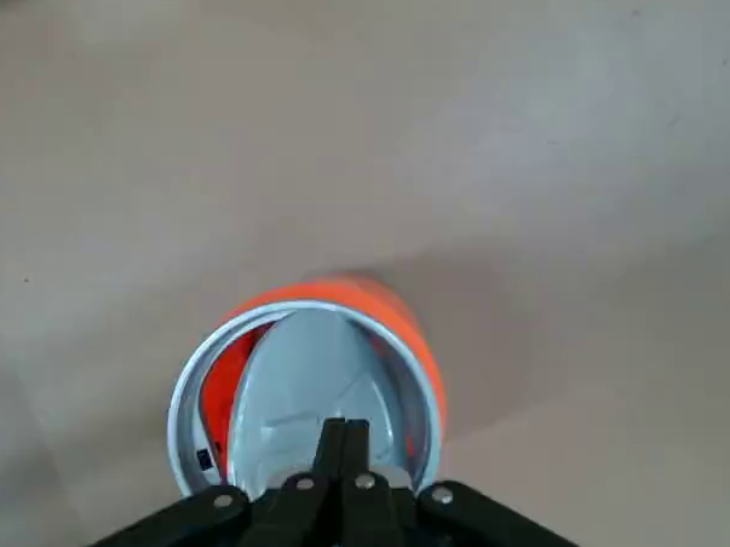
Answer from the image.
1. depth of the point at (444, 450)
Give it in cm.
Approximately 48.4cm.
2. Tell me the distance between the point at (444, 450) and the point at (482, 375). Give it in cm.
Approximately 8.8cm.
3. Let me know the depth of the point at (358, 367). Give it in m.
Approximately 0.280m.
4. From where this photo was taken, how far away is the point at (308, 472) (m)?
Approximately 0.116m.
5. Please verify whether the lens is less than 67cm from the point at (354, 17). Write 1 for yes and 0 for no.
1
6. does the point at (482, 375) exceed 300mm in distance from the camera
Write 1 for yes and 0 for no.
1
